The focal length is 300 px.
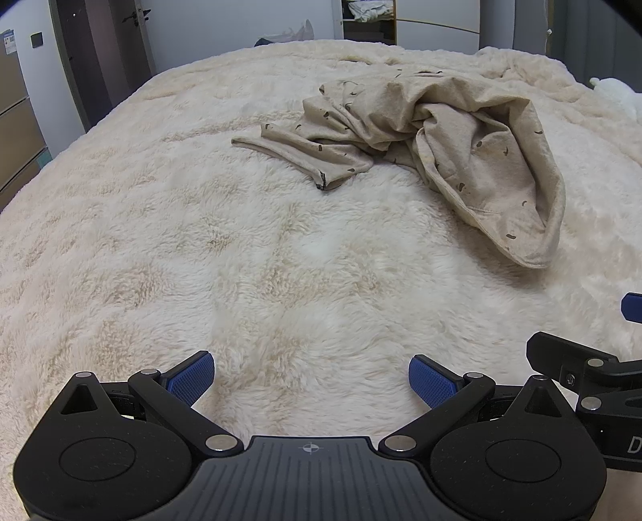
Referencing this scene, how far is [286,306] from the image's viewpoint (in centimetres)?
18.0

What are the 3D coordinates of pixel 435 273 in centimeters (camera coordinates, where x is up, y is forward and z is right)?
(0.9, 19.6, 8.4)

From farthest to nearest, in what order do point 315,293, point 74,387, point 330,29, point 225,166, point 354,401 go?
point 330,29 → point 225,166 → point 315,293 → point 354,401 → point 74,387

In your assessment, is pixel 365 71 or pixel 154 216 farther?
pixel 365 71

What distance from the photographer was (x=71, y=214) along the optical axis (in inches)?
10.63

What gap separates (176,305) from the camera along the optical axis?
17.8 cm

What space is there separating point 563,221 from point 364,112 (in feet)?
0.781

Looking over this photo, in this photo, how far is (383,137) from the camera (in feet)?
0.957

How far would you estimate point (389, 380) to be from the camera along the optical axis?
0.462ft

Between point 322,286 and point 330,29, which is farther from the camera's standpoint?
point 330,29

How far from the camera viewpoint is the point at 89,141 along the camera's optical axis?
498mm

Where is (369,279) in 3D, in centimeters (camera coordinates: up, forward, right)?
(0.5, 19.5, 3.7)

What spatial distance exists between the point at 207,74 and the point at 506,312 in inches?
38.47

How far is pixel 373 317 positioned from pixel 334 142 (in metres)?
0.241

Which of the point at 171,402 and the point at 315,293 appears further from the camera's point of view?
the point at 315,293

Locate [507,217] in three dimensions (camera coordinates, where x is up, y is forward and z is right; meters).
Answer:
(0.059, 0.210, 0.163)

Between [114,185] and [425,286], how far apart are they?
366mm

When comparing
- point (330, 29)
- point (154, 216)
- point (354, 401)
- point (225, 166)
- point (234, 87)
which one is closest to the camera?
point (354, 401)

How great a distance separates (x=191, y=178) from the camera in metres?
0.285

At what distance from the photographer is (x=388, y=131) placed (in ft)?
0.950

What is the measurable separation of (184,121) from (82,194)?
224mm

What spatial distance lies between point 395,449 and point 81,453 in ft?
0.238

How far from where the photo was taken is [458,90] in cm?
22.2
